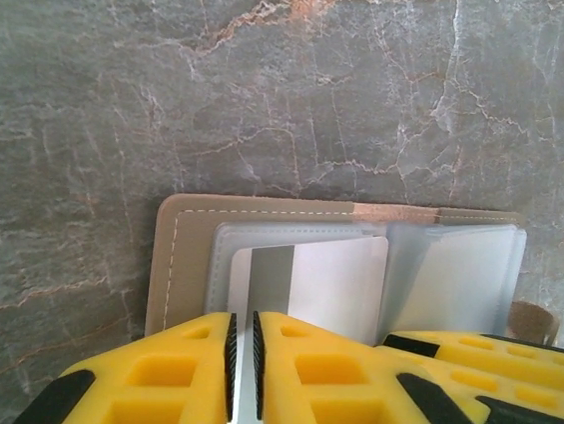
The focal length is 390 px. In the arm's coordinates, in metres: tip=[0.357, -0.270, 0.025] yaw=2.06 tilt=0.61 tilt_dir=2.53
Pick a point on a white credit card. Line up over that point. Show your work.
White credit card: at (334, 285)
Spot straight below the gripper: (236, 323)
Offset right in the picture ≈ 0.032 m
Offset up in the picture ≈ 0.002 m
Picture right, in the arm's axes = (cos(yaw), sin(yaw)) = (cos(2.06), sin(2.06)) = (-0.470, 0.883)
Picture up, in the arm's axes = (-sin(yaw), cos(yaw)) = (-0.883, -0.470)
Move = offset right × picture right + offset up × picture up = 0.032 × (-0.470, 0.883) + 0.002 × (-0.883, -0.470) = (-0.017, 0.027) m
Target = tip + move = (0.357, -0.270) + (-0.017, 0.027) = (0.340, -0.243) m
Length of the move = √((-0.017)² + 0.027²) = 0.032 m
Lined up already (within 0.02 m)? 0.032 ≥ 0.02, so no
